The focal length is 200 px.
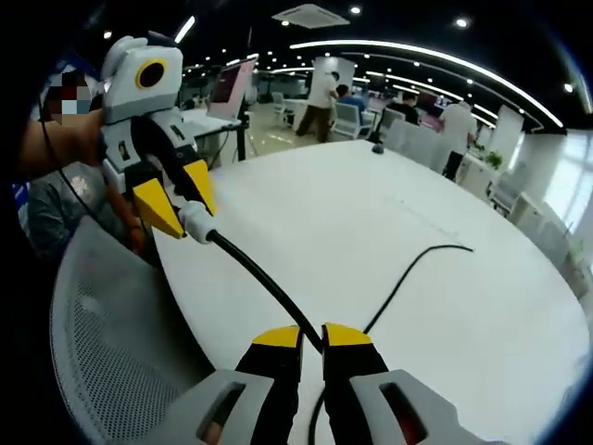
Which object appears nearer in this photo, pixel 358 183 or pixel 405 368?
pixel 405 368

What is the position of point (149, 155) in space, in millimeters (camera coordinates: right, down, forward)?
(-148, -72, 133)

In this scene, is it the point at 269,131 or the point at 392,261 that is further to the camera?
the point at 269,131

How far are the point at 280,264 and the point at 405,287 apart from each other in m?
0.230

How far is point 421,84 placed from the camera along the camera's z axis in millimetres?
3745

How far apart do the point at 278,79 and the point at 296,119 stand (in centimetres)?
228.0

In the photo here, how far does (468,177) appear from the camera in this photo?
2256mm

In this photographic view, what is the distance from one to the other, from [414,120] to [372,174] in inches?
79.94

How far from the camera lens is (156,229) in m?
0.356

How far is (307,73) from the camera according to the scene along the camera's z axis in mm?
4450

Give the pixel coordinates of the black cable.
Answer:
[270, 283]

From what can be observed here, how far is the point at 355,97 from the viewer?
2268mm

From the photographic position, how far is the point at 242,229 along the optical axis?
39.1cm

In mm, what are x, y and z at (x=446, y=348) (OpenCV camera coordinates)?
(232, 193, 215)

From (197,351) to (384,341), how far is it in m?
0.265

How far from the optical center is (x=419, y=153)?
1.016 metres

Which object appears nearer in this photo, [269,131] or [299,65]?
[269,131]

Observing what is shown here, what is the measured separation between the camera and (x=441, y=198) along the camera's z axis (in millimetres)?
638
